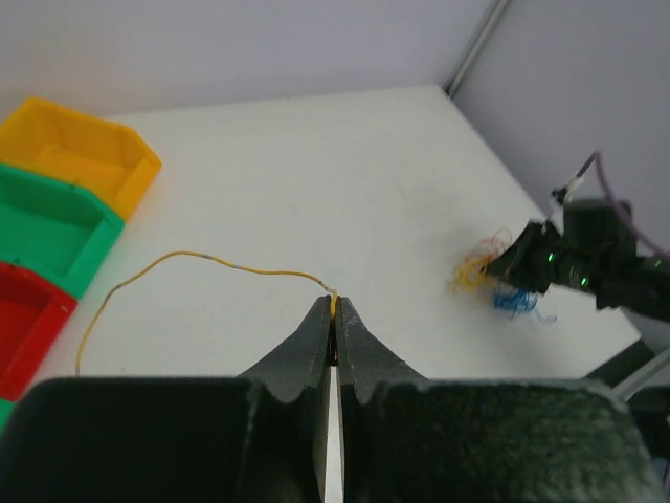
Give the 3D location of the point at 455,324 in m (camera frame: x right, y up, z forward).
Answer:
(0.192, -0.101, 0.641)

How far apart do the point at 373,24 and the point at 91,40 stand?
48.1 cm

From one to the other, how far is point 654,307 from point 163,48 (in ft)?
2.42

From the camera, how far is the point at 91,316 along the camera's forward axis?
0.51 metres

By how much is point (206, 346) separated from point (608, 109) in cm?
80.5

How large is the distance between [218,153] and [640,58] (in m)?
0.74

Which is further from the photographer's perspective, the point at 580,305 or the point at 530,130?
the point at 530,130

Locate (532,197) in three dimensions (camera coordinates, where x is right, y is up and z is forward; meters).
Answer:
(0.453, 0.140, 0.926)

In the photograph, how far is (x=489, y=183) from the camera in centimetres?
85.7

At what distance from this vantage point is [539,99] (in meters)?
0.85

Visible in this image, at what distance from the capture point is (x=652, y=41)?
66.3cm

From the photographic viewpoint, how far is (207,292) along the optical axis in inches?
22.08

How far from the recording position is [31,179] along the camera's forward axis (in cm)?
49.9

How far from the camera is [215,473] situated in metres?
0.03

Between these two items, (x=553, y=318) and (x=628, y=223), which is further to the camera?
(x=553, y=318)

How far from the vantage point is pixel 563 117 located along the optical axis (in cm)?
81.9

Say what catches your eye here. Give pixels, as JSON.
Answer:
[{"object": "single yellow wire", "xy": [187, 253]}]

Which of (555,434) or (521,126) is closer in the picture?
(555,434)
